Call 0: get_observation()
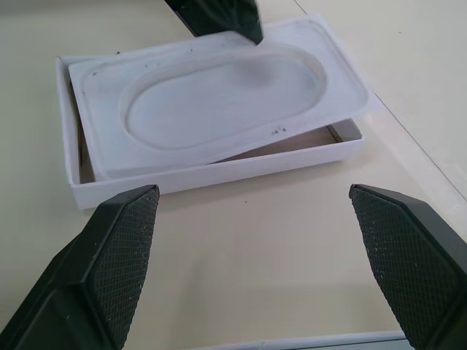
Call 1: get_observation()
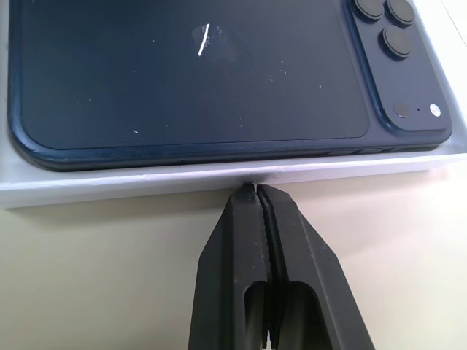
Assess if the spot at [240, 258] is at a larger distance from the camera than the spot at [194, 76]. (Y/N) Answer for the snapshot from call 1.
N
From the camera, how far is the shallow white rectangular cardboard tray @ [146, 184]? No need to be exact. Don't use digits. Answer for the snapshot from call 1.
eight centimetres
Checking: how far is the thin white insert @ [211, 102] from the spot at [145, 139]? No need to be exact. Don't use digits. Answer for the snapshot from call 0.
five centimetres
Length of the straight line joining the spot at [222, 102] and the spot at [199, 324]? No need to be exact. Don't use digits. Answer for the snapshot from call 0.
twelve centimetres
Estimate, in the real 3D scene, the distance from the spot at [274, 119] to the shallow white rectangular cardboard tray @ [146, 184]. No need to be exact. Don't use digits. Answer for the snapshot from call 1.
five centimetres
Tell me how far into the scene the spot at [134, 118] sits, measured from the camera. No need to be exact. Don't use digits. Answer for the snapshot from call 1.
eight centimetres
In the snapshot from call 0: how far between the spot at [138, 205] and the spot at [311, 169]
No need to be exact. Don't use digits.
fourteen centimetres
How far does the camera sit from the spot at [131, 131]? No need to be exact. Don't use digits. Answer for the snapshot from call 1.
eight centimetres
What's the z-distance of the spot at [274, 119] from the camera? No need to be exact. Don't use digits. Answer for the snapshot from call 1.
ten centimetres
